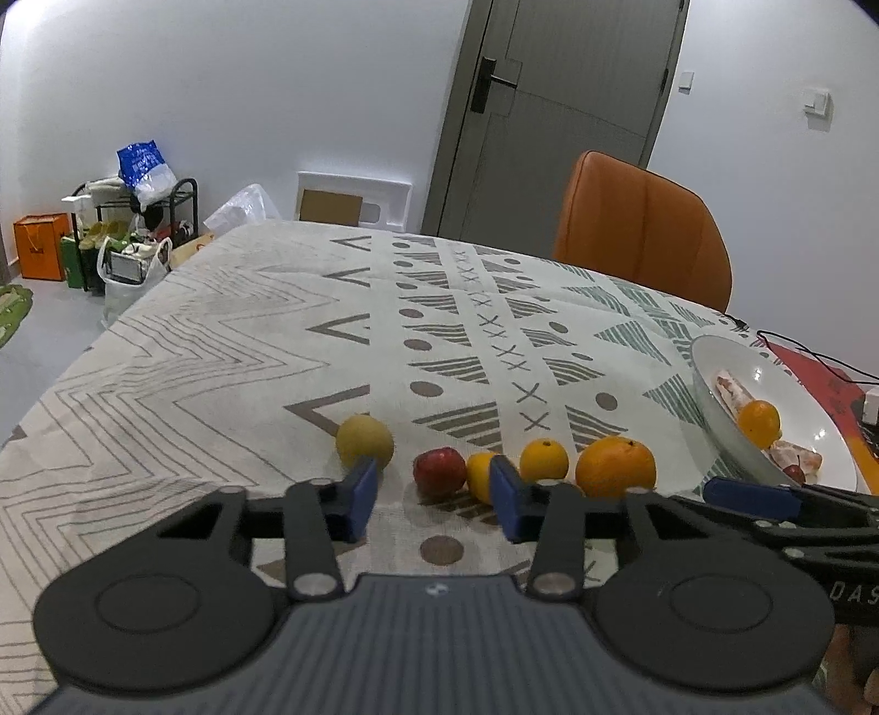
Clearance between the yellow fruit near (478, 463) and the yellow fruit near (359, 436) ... 34 mm
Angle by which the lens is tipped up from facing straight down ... 55°
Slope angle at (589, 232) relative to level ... 66°
